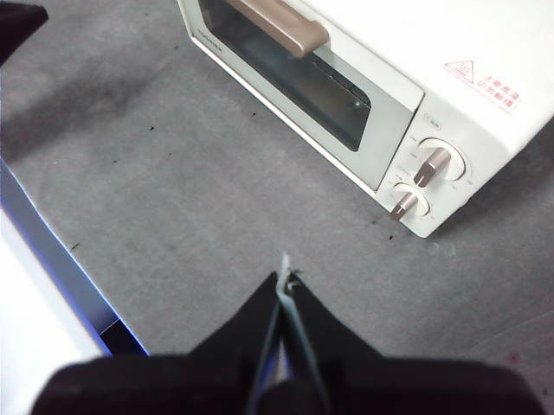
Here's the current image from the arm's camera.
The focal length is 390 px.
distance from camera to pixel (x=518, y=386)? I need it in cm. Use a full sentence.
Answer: Relative to the camera, pixel (x=518, y=386) sits at a depth of 5.5 centimeters.
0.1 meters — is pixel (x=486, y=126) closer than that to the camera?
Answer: no
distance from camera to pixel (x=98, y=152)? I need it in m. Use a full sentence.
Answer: Seen from the camera, pixel (x=98, y=152) lies at a depth of 0.452 meters.
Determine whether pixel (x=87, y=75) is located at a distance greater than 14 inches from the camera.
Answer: yes
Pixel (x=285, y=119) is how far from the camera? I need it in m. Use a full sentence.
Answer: Pixel (x=285, y=119) sits 0.433 meters from the camera.
